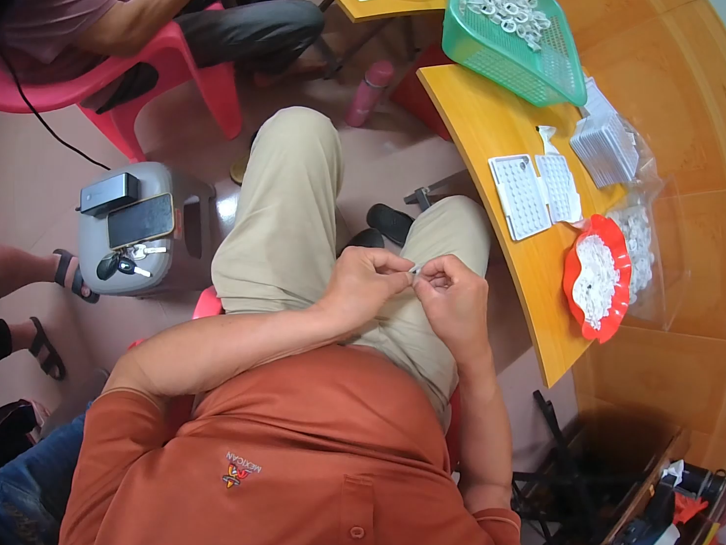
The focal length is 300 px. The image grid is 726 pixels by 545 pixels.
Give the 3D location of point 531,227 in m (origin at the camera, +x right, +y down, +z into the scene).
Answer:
(0.268, -0.073, 0.426)

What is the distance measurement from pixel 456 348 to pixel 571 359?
0.344 metres

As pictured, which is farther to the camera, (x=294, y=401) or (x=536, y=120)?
(x=536, y=120)

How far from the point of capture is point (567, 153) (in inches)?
18.95

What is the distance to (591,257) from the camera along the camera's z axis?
0.453 m

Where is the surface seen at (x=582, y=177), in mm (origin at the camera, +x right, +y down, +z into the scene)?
(452, -201, 486)

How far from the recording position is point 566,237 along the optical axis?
465 mm

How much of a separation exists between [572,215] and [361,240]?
22.76 inches

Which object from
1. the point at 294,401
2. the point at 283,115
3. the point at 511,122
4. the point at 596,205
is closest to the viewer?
the point at 294,401

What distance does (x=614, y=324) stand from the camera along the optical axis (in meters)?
0.432

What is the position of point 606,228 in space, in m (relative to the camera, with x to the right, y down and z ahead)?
(0.471, -0.089, 0.446)

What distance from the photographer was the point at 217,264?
13.67 inches

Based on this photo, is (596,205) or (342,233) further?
(342,233)

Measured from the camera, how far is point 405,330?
45.0 cm

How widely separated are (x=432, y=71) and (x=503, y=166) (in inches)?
7.60

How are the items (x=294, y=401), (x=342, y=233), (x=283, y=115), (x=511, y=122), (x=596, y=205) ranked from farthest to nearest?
1. (x=342, y=233)
2. (x=596, y=205)
3. (x=511, y=122)
4. (x=283, y=115)
5. (x=294, y=401)

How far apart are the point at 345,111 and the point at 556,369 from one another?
3.074 ft

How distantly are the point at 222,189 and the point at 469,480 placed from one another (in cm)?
89.3

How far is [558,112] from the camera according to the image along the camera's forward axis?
475mm

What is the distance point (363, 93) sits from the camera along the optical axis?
69.2 centimetres

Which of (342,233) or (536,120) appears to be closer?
(536,120)

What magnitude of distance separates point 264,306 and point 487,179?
36.0 cm

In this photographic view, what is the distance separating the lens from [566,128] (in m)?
0.479
